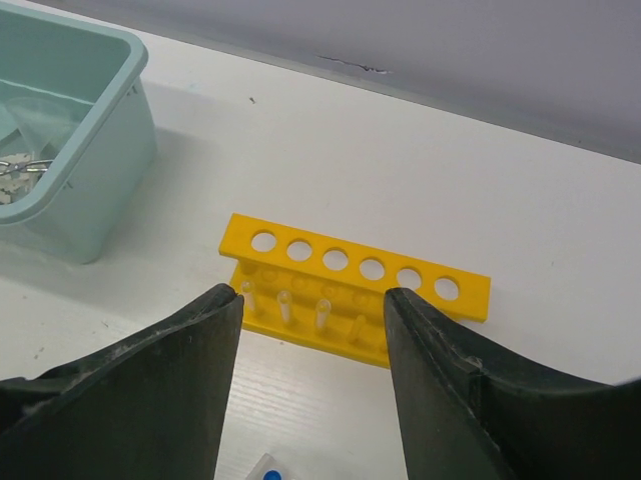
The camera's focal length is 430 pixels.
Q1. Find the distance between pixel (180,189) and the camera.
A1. About 49.6 centimetres

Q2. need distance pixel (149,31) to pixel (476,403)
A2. About 69.7 centimetres

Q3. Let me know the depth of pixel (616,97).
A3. About 52.1 centimetres

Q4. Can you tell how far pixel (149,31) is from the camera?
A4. About 61.8 centimetres

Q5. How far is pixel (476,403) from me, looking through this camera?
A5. About 6.7 centimetres

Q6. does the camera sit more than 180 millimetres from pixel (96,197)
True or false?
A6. True

